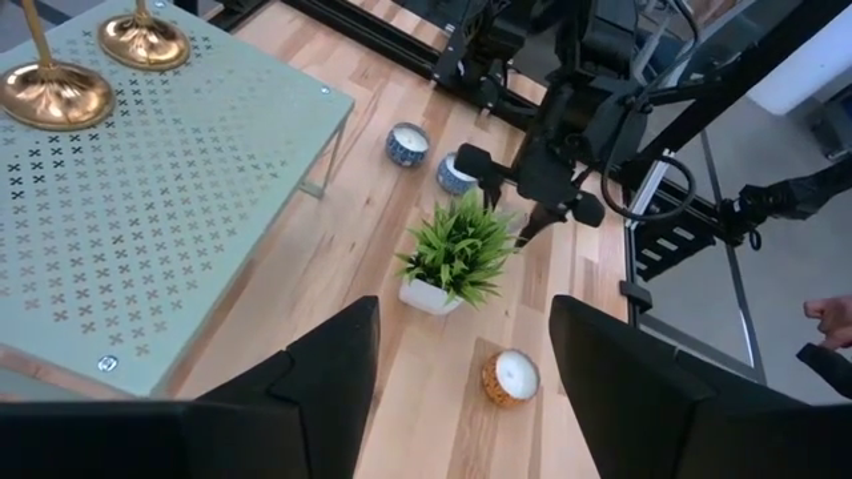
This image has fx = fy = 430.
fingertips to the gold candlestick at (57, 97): Left 11 inches; up 2 inches; forward 9 inches.
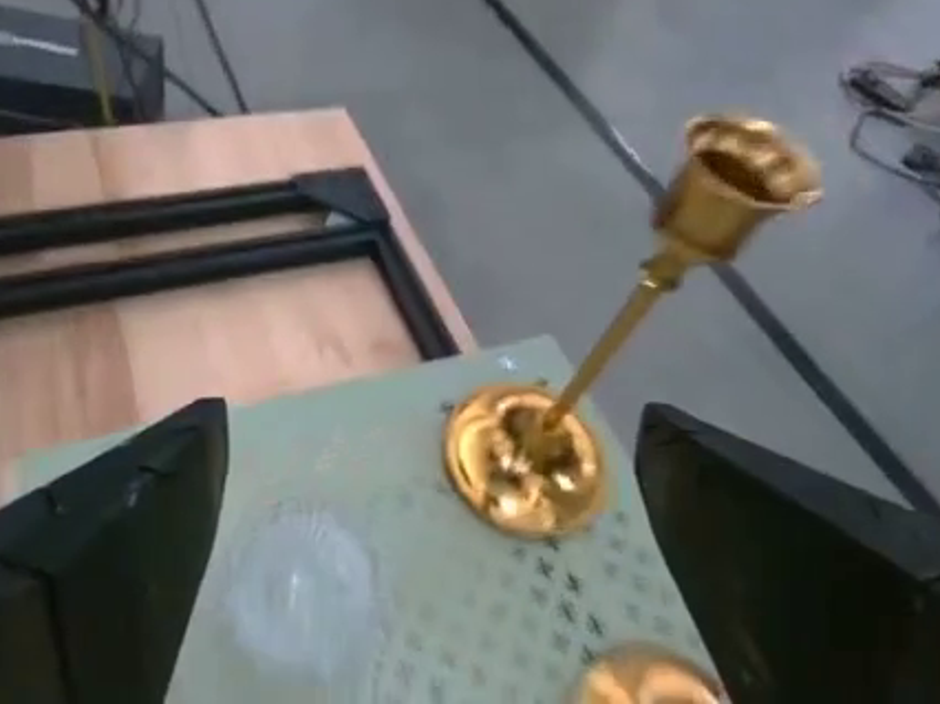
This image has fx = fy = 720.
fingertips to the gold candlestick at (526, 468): Right 2 inches; down 4 inches; forward 6 inches.
